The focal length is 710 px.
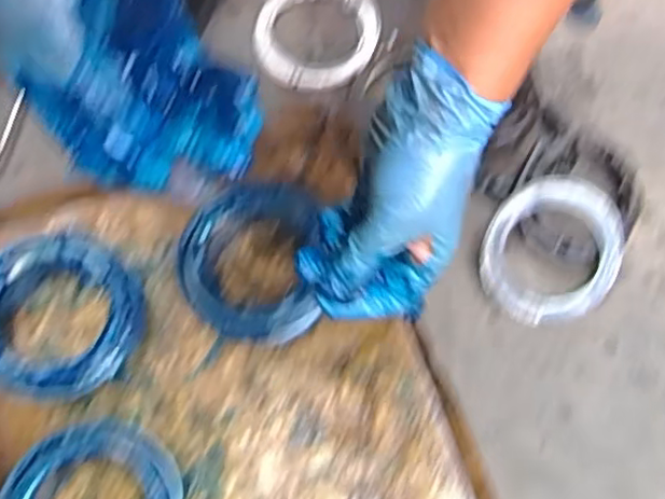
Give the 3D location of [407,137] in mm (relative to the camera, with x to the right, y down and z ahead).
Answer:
(39, -58, 364)

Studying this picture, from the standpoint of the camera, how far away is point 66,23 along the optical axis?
0.262 meters

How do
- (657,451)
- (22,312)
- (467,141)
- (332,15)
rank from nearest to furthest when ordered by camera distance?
(467,141)
(657,451)
(22,312)
(332,15)

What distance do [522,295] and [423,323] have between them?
0.093 metres

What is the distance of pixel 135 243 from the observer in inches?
26.44

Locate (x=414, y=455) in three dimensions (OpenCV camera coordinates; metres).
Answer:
(0.071, 0.176, 0.599)

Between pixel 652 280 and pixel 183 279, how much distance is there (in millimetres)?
427

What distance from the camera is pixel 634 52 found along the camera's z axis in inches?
27.77

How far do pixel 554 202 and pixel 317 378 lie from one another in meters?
0.262

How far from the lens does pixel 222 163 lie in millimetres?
305

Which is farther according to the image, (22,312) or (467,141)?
(22,312)

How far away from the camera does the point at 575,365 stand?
0.617 meters

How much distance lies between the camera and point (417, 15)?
0.745m

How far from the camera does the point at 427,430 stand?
1.985ft

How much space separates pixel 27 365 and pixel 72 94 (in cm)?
40.7

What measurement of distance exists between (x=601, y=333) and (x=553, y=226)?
0.109m

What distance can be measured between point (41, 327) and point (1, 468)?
0.121 m

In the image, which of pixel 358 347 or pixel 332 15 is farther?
pixel 332 15

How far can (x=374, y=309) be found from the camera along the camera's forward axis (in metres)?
0.426

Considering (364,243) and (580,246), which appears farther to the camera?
(580,246)

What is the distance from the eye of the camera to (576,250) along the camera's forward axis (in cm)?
61.8

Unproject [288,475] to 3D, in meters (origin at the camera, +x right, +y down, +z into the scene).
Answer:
(-0.036, 0.193, 0.610)

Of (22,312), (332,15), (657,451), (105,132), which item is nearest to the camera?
(105,132)
